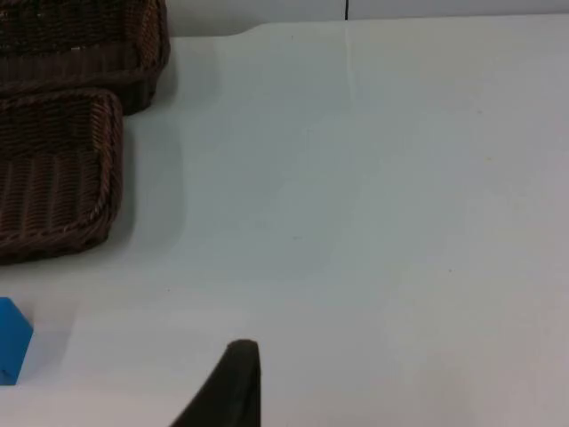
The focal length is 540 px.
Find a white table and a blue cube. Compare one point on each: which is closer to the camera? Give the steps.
White table: at (372, 205), depth: about 51.5 cm
Blue cube: at (13, 351), depth: about 41.1 cm
Comparison: 41.1 < 51.5
Closer: blue cube
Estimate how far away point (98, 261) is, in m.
0.485
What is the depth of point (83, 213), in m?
0.504
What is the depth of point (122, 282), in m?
0.469
